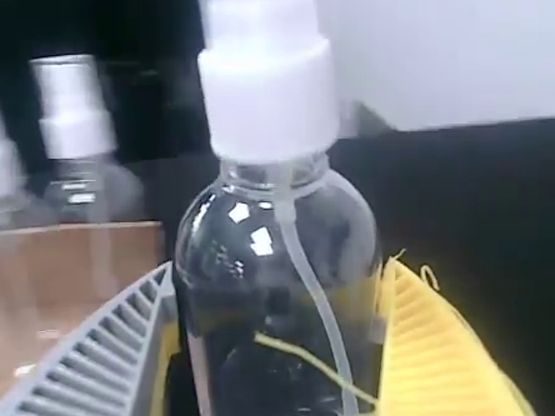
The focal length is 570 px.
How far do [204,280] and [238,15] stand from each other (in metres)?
0.051

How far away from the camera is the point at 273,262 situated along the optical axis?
0.344 feet

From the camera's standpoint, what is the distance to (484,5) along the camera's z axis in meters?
0.938

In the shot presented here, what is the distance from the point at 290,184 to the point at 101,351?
0.044 m

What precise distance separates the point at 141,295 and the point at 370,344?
47 mm

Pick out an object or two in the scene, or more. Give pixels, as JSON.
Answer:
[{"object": "clear bottle", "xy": [275, 261]}]

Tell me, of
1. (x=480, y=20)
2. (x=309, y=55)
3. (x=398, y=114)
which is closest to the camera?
(x=309, y=55)

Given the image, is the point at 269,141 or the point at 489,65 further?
the point at 489,65

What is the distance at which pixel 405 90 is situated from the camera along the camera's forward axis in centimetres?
119.0

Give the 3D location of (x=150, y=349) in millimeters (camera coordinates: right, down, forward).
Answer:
(-22, 25, 101)

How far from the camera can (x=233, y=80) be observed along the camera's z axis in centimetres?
9.1

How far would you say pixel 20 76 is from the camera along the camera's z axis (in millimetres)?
559

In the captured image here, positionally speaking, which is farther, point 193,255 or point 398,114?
point 398,114

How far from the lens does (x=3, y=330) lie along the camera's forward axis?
11.22 inches

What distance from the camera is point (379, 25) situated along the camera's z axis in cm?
120.9

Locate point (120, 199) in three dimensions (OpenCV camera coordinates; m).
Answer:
(-0.069, -0.004, 0.249)

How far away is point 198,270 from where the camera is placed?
0.112m

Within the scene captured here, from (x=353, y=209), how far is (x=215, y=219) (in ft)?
0.088
